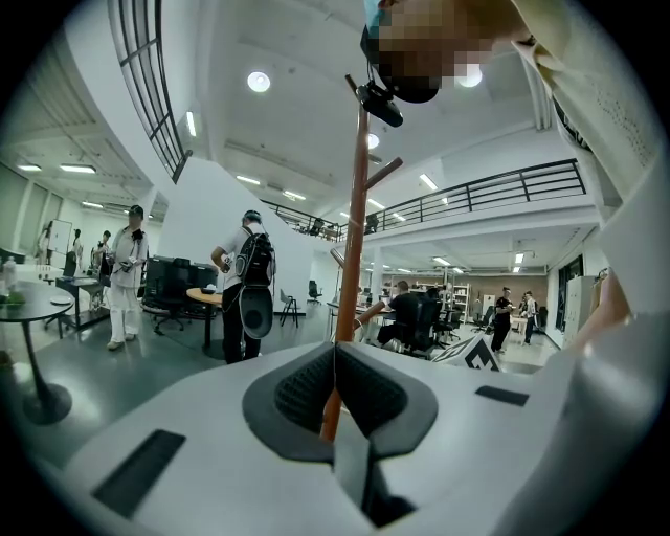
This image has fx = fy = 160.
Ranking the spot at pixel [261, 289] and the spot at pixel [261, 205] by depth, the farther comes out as the spot at pixel [261, 205].
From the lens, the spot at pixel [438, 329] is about 2.85 m away.
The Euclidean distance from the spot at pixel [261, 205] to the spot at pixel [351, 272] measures 4.76 m.
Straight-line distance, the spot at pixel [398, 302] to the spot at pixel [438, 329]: 1.44 m.
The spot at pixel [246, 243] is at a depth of 1.32 m.
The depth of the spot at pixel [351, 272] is 0.28 m.
